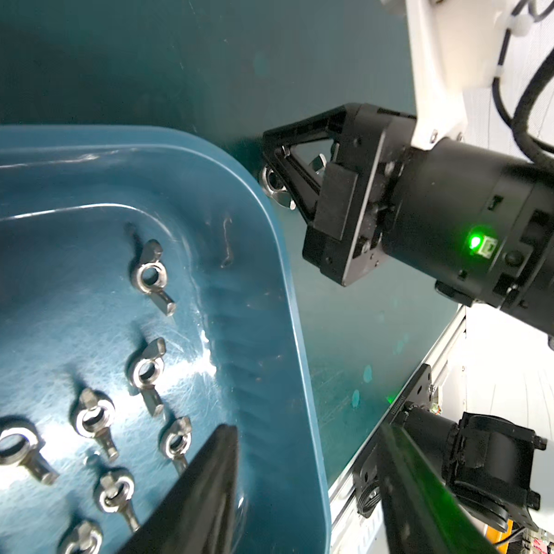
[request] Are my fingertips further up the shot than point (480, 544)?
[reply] Yes
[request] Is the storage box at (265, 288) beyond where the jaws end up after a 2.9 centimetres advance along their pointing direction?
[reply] Yes
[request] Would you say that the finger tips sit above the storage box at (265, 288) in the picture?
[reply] No
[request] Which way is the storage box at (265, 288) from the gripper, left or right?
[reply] Left
